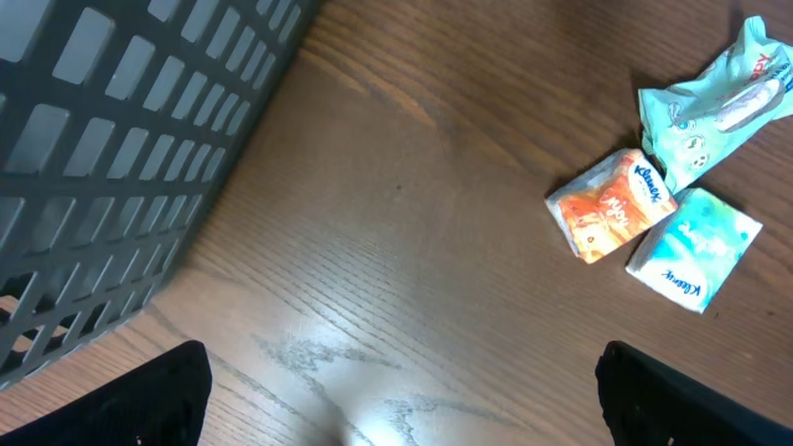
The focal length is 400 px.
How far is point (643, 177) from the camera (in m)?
0.27
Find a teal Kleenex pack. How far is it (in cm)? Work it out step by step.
Pixel: (692, 248)
Endpoints: (661, 292), (723, 204)
Span in pixels = sqrt((723 - 661)^2 + (292 - 204)^2) = 108 px
True span ≈ 7.3 cm
Depth = focal length * true span / span in pixels = 400 * 7.3 / 108 = 27.0 cm
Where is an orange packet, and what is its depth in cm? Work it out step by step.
Pixel: (612, 203)
Endpoints: (565, 234), (657, 173)
Span in pixels = sqrt((657 - 565)^2 + (234 - 173)^2) = 110 px
True span ≈ 7.3 cm
Depth = focal length * true span / span in pixels = 400 * 7.3 / 110 = 26.5 cm
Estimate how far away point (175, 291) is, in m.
0.33
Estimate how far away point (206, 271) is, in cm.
32.6
